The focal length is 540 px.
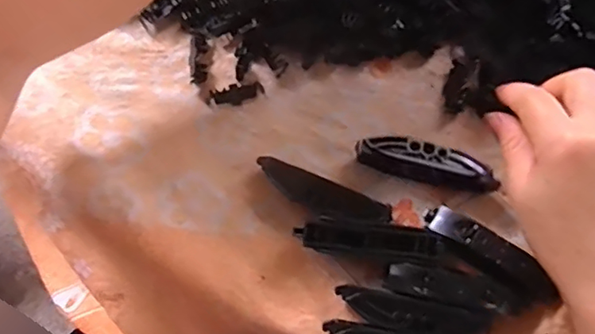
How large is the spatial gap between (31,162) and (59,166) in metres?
0.019

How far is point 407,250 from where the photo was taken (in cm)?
29.6

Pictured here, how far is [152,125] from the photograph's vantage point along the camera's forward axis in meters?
0.331

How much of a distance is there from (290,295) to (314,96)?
0.122 m

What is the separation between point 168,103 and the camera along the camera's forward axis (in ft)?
1.097

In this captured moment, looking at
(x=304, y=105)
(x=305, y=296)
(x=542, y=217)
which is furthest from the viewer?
(x=304, y=105)

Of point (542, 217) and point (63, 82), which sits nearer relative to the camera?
point (542, 217)

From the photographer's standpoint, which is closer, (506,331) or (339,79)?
(506,331)

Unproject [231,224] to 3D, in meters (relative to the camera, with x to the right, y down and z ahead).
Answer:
(-0.038, 0.033, 0.314)

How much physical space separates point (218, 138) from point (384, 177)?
4.02 inches

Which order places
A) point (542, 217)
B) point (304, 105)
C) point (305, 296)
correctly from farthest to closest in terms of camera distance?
point (304, 105) > point (305, 296) > point (542, 217)

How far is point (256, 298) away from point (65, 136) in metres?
0.146

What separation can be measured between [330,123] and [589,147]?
0.463 ft

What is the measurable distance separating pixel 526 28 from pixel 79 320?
1.172ft

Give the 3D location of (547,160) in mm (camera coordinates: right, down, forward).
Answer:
(123, -3, 266)

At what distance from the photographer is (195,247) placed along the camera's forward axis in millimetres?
308

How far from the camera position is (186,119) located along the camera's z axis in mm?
331

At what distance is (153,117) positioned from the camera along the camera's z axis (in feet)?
1.090

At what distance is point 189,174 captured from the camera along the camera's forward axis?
1.052 ft

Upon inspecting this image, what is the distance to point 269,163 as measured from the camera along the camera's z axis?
12.30 inches

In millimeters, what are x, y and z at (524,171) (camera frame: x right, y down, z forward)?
(124, 3, 295)

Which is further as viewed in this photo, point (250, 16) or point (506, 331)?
point (250, 16)

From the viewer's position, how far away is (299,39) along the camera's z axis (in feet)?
1.114
